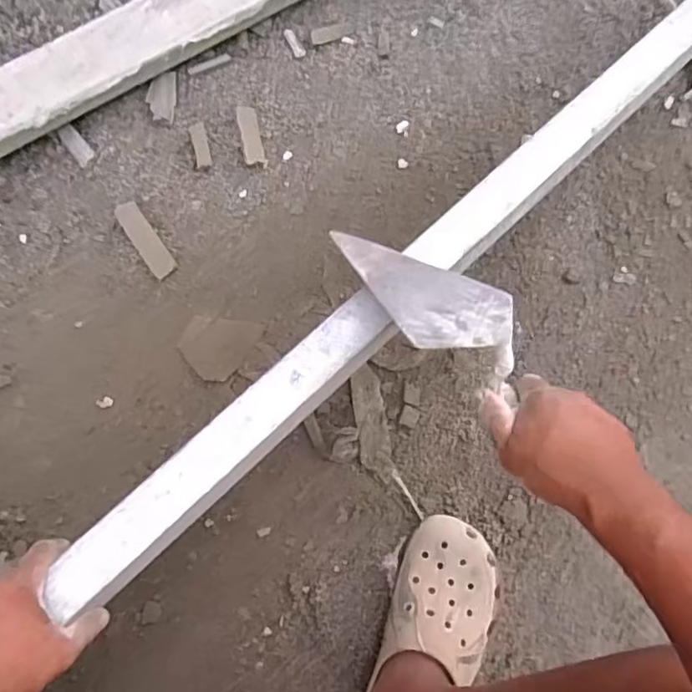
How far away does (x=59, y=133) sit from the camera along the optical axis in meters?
0.797

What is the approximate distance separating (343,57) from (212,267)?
363 millimetres

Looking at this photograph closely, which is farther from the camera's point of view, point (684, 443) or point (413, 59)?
point (413, 59)

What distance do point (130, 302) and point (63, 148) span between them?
0.236 meters

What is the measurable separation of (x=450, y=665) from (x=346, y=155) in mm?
639

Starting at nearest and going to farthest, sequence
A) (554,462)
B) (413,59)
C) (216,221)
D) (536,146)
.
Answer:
(554,462)
(536,146)
(216,221)
(413,59)

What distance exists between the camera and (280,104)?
835 millimetres

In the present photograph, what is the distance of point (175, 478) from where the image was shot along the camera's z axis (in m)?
0.479

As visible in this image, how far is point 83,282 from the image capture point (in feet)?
2.517

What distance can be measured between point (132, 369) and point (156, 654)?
32.8cm

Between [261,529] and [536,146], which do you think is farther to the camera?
[261,529]

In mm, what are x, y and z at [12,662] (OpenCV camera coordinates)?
(-228, 216, 410)

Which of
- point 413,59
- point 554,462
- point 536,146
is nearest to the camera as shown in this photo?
point 554,462

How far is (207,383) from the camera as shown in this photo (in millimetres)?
730

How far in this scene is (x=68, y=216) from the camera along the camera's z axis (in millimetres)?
786

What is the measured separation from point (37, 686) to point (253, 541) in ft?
1.015

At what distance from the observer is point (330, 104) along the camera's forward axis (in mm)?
844

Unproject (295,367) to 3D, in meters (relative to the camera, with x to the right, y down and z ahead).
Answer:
(-0.043, 0.018, 0.514)

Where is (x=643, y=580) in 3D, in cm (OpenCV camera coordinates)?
(17.4, 13.7, 35.1)

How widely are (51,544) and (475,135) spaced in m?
0.734

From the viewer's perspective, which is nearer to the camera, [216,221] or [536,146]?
[536,146]

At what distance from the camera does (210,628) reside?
0.683 metres

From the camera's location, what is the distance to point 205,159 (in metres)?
0.811
